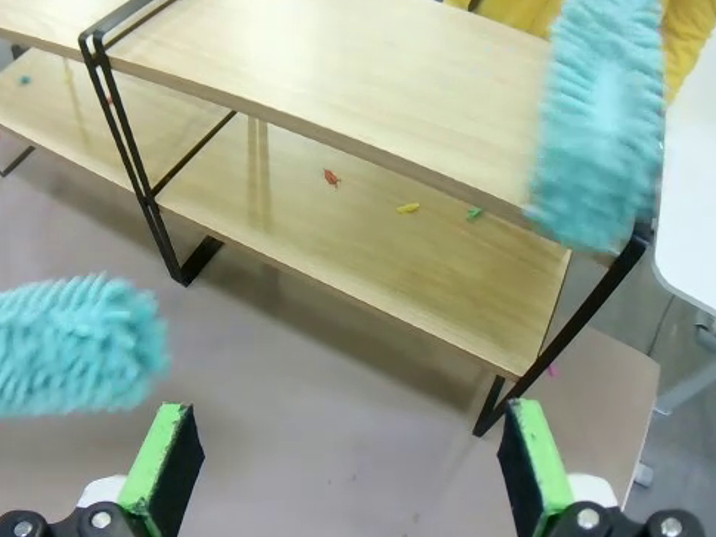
Which of the spot at pixel <552, 478> and the spot at pixel <291, 90> is at the front, depth-wise?
=> The spot at pixel <552, 478>
How far away from the viewer does the spot at pixel <632, 410> sit? Round it.
=> 59 cm
Based on this photo, what's the distance between the spot at pixel <552, 478> and the spot at pixel <318, 61>? Round it.
=> 33 cm
The spot at pixel <366, 219> is how far from the camera? Round it.
=> 51 cm
Which is the closer of the two, the spot at pixel <318, 61> or the spot at pixel <462, 388>?
=> The spot at pixel <318, 61>
